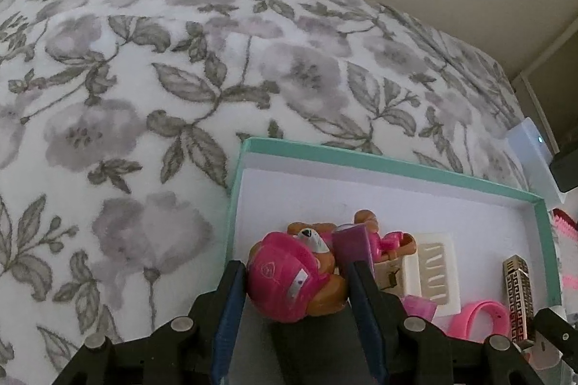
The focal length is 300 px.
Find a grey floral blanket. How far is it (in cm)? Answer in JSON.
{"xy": [79, 128], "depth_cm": 15.1}
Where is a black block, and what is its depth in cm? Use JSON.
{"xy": [324, 358], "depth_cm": 11.5}
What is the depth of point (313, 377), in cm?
11.0
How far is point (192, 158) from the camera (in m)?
0.17
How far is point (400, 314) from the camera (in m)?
0.08
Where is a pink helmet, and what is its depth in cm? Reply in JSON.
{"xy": [290, 281], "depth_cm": 9.9}
